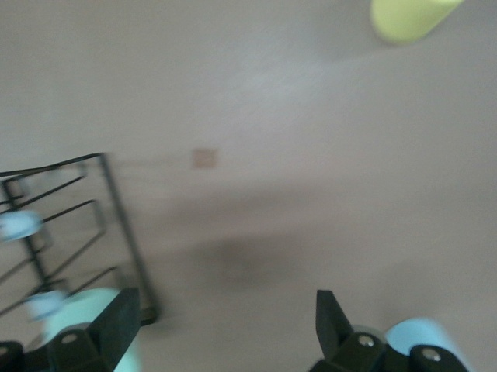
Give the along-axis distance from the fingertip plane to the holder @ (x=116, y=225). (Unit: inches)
Looks like 8.4 inches.
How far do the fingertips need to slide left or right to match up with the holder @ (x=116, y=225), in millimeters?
For the holder @ (x=116, y=225): 155 millimeters to the left.
